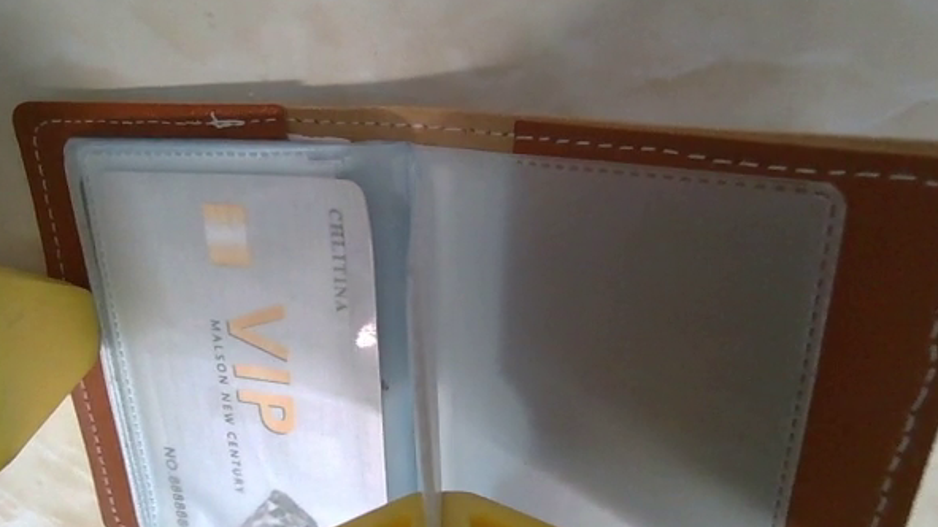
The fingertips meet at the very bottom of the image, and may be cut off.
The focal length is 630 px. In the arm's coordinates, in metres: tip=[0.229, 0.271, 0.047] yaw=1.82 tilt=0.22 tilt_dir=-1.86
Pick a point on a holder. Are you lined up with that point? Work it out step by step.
Holder: at (886, 376)
Going straight down, the gripper lands at: (474, 407)
Error right in the image ~ 0.071 m
Error up in the image ~ 0.015 m
Image right, in the arm's axes = (cos(yaw), sin(yaw)) = (cos(1.82), sin(1.82)) = (-0.247, 0.969)
Image up, in the arm's axes = (-sin(yaw), cos(yaw)) = (-0.969, -0.247)
Move = error right * image right + error up * image up = 0.071 * (-0.247, 0.969) + 0.015 * (-0.969, -0.247) = (-0.032, 0.065) m
Target = tip + move = (0.229, 0.271) + (-0.032, 0.065) = (0.197, 0.336) m
Distance to move = sqrt((-0.032)**2 + 0.065**2) = 0.072 m
Lined up (within 0.02 m)? 0.072 >= 0.02, so no
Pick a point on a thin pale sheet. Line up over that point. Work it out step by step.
Thin pale sheet: at (426, 376)
Going straight down, the gripper lands at: (474, 407)
Error right in the image ~ -0.009 m
Error up in the image ~ 0.008 m
Image right, in the arm's axes = (cos(yaw), sin(yaw)) = (cos(1.82), sin(1.82)) = (-0.247, 0.969)
Image up, in the arm's axes = (-sin(yaw), cos(yaw)) = (-0.969, -0.247)
Move = error right * image right + error up * image up = -0.009 * (-0.247, 0.969) + 0.008 * (-0.969, -0.247) = (-0.006, -0.011) m
Target = tip + move = (0.229, 0.271) + (-0.006, -0.011) = (0.223, 0.260) m
Distance to move = sqrt((-0.006)**2 + (-0.011)**2) = 0.013 m
Lined up before moving (within 0.02 m)? 0.013 < 0.02, so yes
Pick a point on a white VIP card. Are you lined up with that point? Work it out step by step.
White VIP card: at (235, 376)
Going straight down, the gripper lands at: (474, 407)
Error right in the image ~ -0.048 m
Error up in the image ~ 0.006 m
Image right, in the arm's axes = (cos(yaw), sin(yaw)) = (cos(1.82), sin(1.82)) = (-0.247, 0.969)
Image up, in the arm's axes = (-sin(yaw), cos(yaw)) = (-0.969, -0.247)
Move = error right * image right + error up * image up = -0.048 * (-0.247, 0.969) + 0.006 * (-0.969, -0.247) = (0.006, -0.048) m
Target = tip + move = (0.229, 0.271) + (0.006, -0.048) = (0.235, 0.223) m
Distance to move = sqrt(0.006**2 + (-0.048)**2) = 0.048 m
Lined up (within 0.02 m)? 0.048 >= 0.02, so no
